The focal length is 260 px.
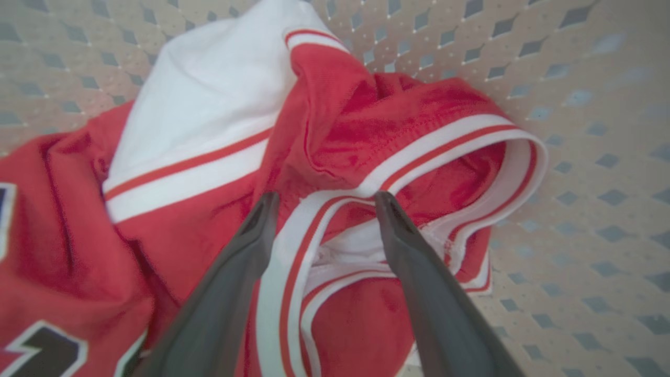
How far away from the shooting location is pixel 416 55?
0.113m

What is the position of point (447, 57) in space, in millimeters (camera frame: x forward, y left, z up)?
(106, -47, 52)

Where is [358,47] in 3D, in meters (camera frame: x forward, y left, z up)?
(0.124, -0.011, 0.065)

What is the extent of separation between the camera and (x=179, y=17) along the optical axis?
0.108 meters

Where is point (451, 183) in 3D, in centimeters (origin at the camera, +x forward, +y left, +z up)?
(12.6, -5.8, -0.1)

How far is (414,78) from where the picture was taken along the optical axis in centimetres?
12.1

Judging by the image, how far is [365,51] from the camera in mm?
125

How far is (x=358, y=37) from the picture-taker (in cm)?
12.0

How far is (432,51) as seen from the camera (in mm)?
108

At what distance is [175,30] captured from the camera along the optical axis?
11.1 cm

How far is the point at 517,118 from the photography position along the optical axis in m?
0.106

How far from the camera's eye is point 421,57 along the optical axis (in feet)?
0.370
